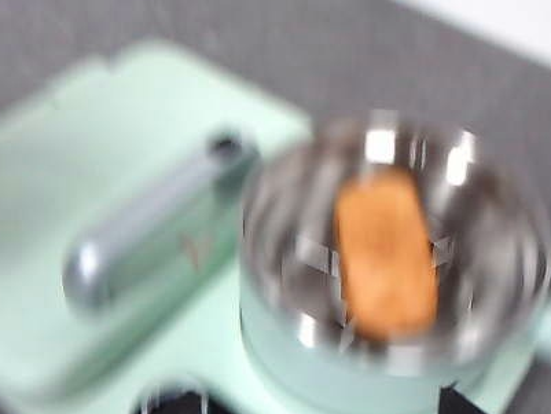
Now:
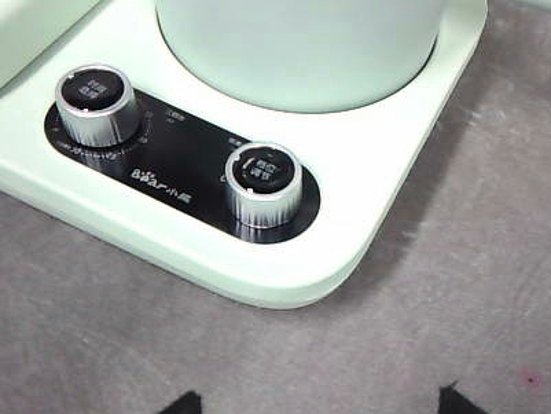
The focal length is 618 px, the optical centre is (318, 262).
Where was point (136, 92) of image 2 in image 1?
[210, 404]
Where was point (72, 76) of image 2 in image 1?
[157, 405]
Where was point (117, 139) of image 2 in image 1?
out of view
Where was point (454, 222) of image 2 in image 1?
out of view
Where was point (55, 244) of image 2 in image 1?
out of view
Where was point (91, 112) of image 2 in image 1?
out of view
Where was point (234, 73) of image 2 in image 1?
[299, 403]
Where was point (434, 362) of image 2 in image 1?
out of view
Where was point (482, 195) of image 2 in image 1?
out of view
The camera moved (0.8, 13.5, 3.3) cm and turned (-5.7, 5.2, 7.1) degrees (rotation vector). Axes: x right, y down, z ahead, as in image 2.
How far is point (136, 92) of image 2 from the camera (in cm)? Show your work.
In image 1: (210, 404)
Lens distortion: small
With the camera's turn undone = (210, 404) rotated by (5.7, -5.2, -7.1) degrees = (169, 358)
Disparity in y = 358 − 92 = 266 px
Pixels from centre = 358 − 262 = 96 px
Depth = (focal length × move down − pixels from centre × move ahead) ÷ disparity = (618 × 13.5 − 96 × 3.3) ÷ 266 = (8343 − 316.8) ÷ 266 = 8026.2 ÷ 266 = 30.2 cm
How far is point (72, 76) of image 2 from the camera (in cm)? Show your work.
In image 1: (157, 405)
Lens distortion: small
With the camera's turn undone = (157, 405) rotated by (5.7, -5.2, -7.1) degrees = (115, 367)
Disparity in y = 367 − 76 = 291 px
Pixels from centre = 367 − 262 = 105 px
Depth = (focal length × move down − pixels from centre × move ahead) ÷ disparity = (618 × 13.5 − 105 × 3.3) ÷ 291 = (8343 − 346.5) ÷ 291 = 7996.5 ÷ 291 = 27.5 cm
